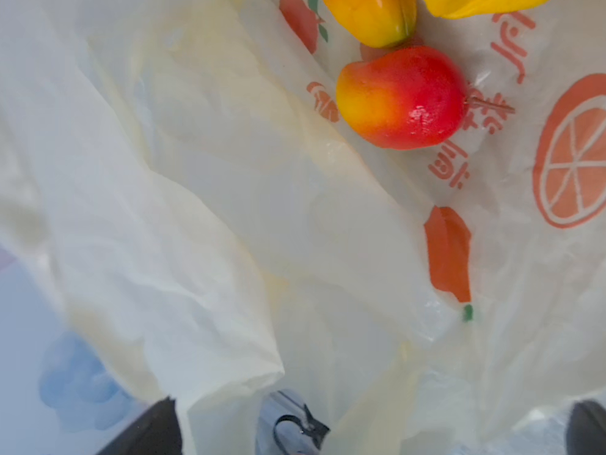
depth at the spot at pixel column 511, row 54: 0.181m
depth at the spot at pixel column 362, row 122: 0.217m
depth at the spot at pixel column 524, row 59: 0.177m
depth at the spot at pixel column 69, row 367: 0.555m
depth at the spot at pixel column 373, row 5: 0.188m
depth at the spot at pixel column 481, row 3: 0.149m
